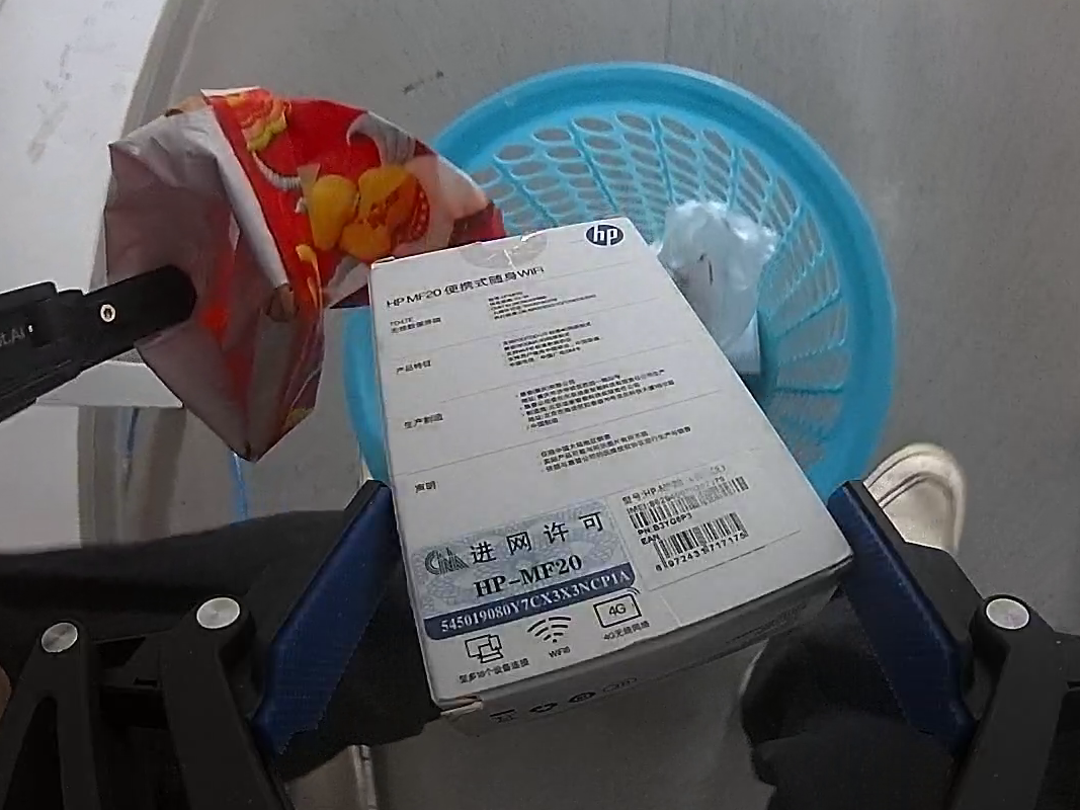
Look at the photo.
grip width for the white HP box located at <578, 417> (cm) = 7.6
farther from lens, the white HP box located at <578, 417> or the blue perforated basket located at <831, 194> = blue perforated basket
